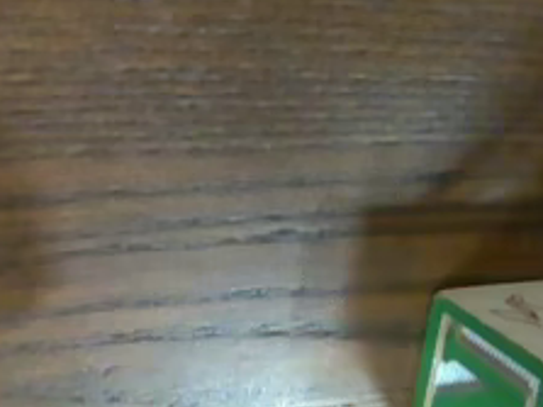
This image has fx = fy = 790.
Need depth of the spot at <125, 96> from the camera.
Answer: ~4.2 inches
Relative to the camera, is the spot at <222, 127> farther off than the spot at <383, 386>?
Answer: no
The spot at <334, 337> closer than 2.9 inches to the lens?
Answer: no
